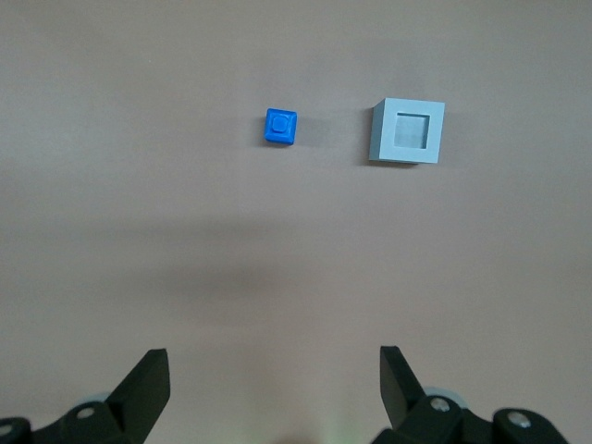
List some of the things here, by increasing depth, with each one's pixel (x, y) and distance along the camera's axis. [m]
- small blue cube: [280, 125]; 0.539 m
- light blue square block: [403, 130]; 0.545 m

